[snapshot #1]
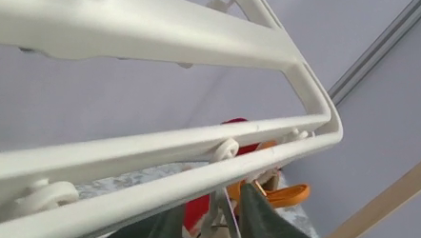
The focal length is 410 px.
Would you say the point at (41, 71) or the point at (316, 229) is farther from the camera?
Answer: point at (316, 229)
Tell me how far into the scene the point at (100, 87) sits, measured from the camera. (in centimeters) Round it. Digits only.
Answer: 60
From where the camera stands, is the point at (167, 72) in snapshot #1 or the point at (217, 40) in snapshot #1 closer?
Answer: point at (217, 40) in snapshot #1
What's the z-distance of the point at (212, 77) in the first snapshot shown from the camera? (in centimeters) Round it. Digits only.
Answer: 69
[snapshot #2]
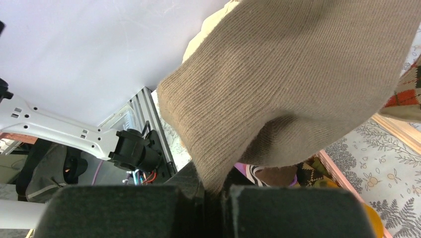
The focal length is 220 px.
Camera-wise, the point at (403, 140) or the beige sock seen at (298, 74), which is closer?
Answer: beige sock seen at (298, 74)
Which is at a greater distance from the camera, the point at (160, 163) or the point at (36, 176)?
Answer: point at (36, 176)
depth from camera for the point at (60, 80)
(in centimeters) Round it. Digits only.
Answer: 63
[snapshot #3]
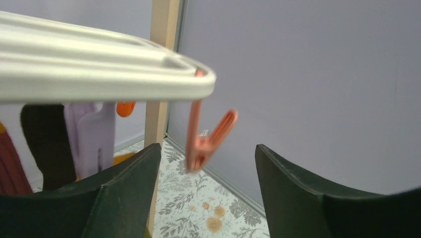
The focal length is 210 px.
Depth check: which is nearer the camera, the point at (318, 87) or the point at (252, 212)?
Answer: point at (318, 87)
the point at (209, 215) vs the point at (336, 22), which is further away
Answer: point at (209, 215)
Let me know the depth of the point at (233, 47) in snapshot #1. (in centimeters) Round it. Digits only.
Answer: 18
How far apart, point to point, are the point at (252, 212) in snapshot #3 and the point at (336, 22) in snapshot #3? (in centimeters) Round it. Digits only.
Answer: 49
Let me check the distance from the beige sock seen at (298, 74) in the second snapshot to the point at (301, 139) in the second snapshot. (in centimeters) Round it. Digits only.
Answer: 3
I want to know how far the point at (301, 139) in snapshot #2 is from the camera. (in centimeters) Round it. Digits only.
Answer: 10
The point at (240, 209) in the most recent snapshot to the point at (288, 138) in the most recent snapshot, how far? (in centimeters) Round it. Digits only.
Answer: 23
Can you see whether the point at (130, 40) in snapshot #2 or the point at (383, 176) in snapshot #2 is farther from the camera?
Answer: point at (130, 40) in snapshot #2
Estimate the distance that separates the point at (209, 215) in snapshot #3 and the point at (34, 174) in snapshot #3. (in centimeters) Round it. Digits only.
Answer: 44
